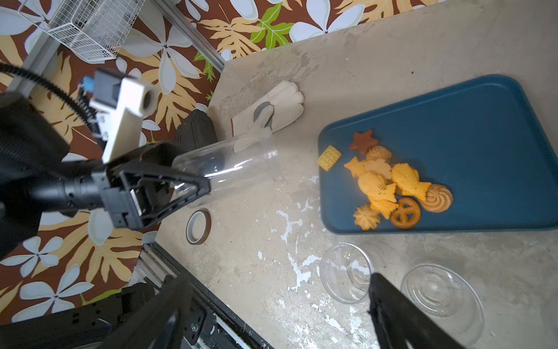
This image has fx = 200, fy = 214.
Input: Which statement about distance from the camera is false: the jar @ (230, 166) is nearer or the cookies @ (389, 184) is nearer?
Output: The cookies are nearer.
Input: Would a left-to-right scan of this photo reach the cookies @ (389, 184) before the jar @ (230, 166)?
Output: No.
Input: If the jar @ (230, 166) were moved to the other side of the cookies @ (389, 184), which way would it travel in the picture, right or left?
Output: Right.
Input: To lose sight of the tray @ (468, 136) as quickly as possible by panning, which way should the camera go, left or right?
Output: Left.
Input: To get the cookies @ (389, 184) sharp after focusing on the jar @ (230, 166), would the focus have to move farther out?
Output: Yes.
